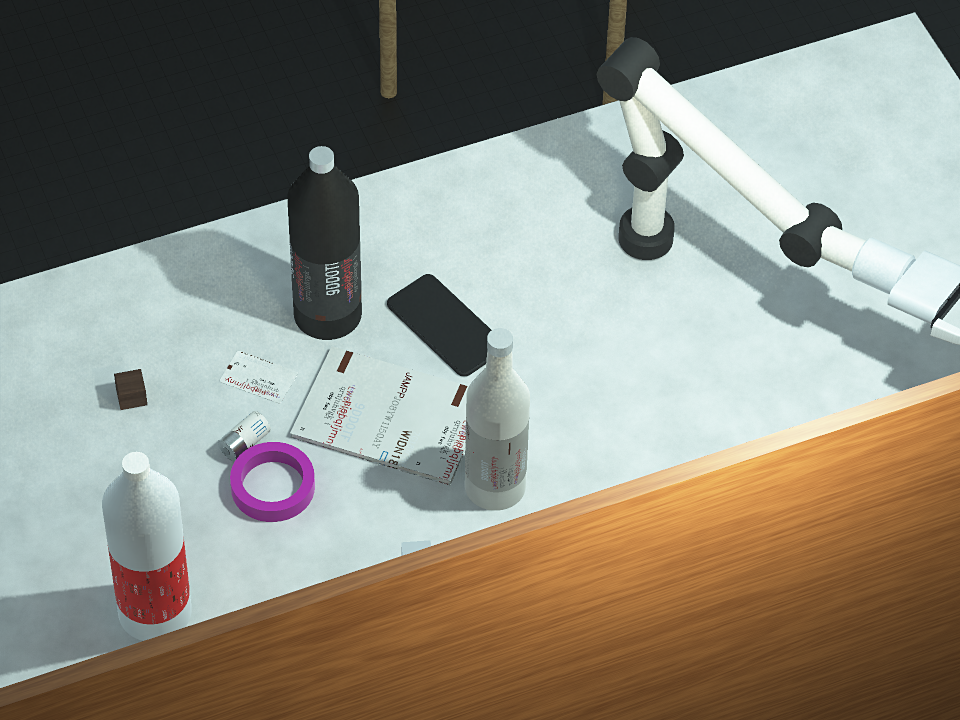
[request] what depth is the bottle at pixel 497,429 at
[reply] 3.63 m or so.
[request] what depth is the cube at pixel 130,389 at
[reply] 3.83 m or so.
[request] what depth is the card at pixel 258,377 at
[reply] 3.89 m or so.
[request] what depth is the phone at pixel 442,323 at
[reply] 3.93 m or so.
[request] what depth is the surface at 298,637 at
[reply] 3.02 m or so.
